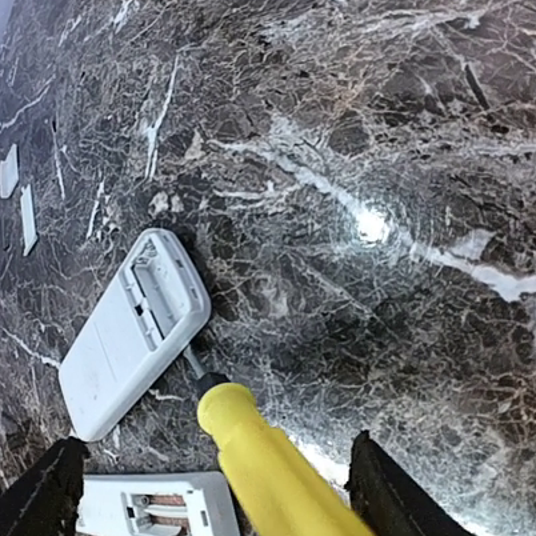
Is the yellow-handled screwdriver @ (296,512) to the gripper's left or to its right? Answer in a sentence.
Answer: That's right.
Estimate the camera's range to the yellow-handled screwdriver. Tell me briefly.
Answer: Around 8.0 centimeters.
